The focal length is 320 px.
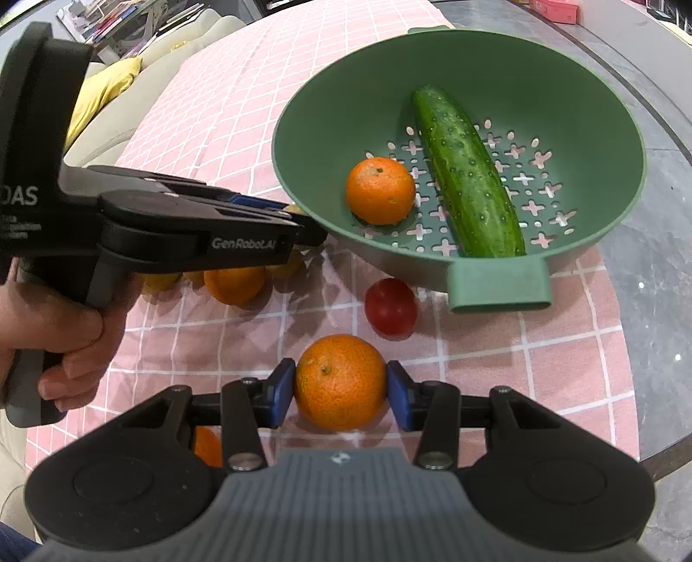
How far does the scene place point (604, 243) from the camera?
15.7cm

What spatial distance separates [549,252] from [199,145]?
1.325 feet

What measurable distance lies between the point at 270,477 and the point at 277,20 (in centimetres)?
89.7

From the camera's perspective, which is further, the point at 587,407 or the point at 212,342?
the point at 212,342

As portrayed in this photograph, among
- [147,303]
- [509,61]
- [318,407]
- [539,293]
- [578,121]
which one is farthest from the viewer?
[147,303]

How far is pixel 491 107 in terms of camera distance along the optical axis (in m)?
0.200

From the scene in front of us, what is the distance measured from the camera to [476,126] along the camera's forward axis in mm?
219

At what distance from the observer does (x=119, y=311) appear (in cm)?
12.5

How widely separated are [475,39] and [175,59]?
109.9 cm

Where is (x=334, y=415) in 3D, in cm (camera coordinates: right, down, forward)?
(-0.3, 4.8, 11.9)

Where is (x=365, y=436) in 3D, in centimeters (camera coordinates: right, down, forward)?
(1.2, 7.8, 16.0)

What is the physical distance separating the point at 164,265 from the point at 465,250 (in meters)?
0.145

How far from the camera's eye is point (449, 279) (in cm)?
9.6

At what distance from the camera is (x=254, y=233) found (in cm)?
12.5

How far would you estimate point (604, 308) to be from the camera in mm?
143

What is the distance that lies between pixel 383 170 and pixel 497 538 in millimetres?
185

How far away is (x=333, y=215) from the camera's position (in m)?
0.181

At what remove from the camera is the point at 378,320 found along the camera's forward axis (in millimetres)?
166

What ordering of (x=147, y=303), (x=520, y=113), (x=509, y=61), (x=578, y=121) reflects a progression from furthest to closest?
(x=147, y=303), (x=520, y=113), (x=509, y=61), (x=578, y=121)

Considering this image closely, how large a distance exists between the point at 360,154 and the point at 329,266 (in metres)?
0.088

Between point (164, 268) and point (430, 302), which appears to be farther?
point (430, 302)

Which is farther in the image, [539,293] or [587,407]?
[587,407]

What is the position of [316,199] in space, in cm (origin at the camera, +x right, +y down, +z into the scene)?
(-1.4, -4.8, 16.8)
